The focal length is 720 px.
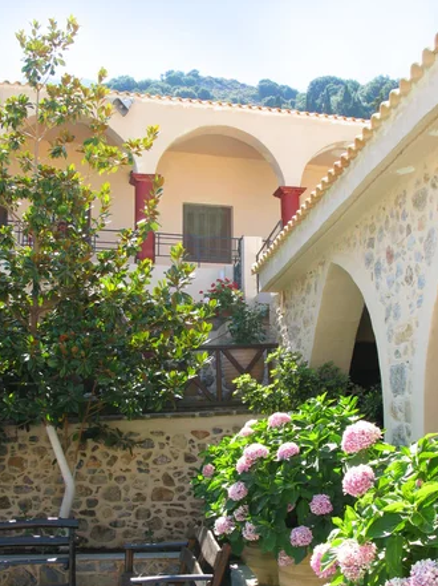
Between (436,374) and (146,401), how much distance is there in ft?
11.5

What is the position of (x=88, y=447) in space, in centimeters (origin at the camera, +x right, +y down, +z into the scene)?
(-152, 179, 838)

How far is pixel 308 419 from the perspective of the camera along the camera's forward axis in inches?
201

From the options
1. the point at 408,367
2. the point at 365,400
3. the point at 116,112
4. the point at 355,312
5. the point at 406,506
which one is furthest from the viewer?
the point at 116,112

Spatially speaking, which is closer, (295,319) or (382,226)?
(382,226)

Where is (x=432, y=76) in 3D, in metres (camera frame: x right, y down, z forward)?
(1.35, -1.37, 4.64)

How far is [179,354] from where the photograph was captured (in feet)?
25.6

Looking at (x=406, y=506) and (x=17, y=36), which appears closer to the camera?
(x=406, y=506)

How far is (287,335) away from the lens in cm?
970

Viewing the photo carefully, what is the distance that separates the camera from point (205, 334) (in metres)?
7.95

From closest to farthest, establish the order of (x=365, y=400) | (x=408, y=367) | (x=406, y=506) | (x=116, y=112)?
1. (x=406, y=506)
2. (x=408, y=367)
3. (x=365, y=400)
4. (x=116, y=112)

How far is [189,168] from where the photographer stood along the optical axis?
50.4 ft

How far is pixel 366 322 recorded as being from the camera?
10641 millimetres

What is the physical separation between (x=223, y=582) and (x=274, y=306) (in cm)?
485

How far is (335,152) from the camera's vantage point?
1493cm

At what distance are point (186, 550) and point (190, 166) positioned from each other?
10473 millimetres

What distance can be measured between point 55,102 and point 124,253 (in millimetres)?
1769

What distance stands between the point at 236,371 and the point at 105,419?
77.2 inches

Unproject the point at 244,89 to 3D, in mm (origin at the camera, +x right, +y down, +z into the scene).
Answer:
(2303, -17884, 64901)

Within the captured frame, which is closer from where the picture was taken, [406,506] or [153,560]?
[406,506]

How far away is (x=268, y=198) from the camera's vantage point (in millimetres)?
15633

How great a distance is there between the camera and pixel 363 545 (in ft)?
7.32

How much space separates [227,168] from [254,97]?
44.1 metres
